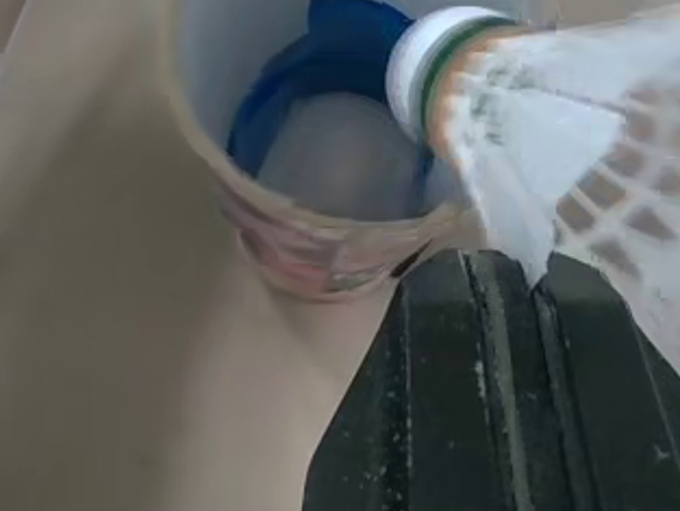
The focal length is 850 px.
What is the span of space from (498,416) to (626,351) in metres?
0.013

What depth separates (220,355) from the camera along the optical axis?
0.246 metres

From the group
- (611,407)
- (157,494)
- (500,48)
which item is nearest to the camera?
(611,407)

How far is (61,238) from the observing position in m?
0.264

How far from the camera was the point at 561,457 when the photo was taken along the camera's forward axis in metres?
0.062

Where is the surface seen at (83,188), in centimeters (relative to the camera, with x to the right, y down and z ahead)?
(-8.0, -2.2, 27.6)

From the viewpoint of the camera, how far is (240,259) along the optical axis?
0.874ft

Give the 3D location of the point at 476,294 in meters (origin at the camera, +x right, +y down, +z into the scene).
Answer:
(0.013, 0.004, 0.078)

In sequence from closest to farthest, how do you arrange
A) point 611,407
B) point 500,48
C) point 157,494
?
1. point 611,407
2. point 500,48
3. point 157,494

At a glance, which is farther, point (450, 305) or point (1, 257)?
point (1, 257)

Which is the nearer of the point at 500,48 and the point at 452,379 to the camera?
the point at 452,379

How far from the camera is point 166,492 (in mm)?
222

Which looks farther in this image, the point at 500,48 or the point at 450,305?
the point at 500,48

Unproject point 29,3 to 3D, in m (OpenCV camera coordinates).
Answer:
(-0.117, -0.096, 0.327)

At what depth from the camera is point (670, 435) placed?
63 mm

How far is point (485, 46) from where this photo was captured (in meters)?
0.133

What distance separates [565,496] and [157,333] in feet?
0.655

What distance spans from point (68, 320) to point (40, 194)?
48 mm

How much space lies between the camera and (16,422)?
228 millimetres

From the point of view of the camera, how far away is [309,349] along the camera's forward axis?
0.251m

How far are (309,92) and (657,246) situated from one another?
0.134 metres

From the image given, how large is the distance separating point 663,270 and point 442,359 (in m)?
0.063
